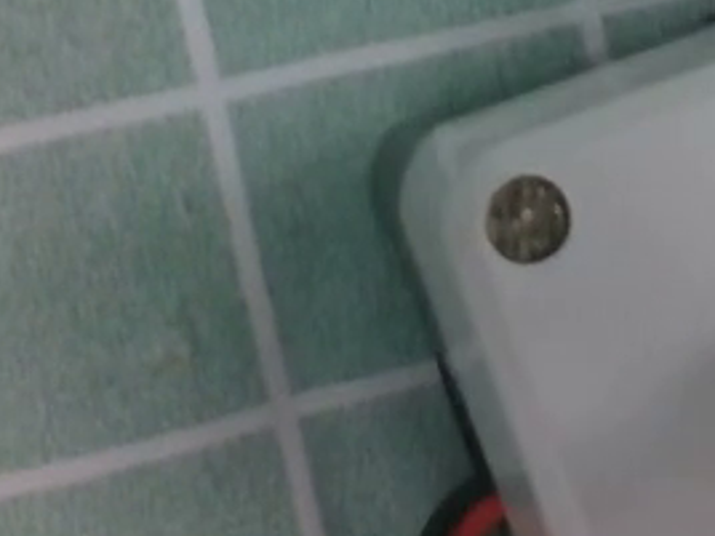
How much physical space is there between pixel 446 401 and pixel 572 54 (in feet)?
0.145

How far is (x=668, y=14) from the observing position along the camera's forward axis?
0.625ft

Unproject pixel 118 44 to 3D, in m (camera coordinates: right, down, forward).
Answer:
(-0.027, -0.026, 0.187)

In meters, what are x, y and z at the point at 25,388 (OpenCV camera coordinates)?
(-0.038, 0.014, 0.191)

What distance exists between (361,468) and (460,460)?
0.039ft

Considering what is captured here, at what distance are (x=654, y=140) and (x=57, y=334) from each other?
3.37 inches

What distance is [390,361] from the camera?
19.3 cm

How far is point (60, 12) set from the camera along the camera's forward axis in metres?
0.186

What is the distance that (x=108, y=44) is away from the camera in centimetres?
18.7

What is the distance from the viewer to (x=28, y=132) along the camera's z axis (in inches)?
7.39

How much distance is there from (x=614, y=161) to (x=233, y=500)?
81mm

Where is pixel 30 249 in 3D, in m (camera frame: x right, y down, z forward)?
(-0.037, -0.002, 0.189)

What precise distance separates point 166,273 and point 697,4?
0.071m

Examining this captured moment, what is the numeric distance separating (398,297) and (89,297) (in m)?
0.036

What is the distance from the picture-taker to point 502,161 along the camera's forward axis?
13.1cm

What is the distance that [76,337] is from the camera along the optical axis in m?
0.191

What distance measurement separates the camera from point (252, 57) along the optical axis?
18.8 centimetres

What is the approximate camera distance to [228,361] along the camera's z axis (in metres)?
0.192
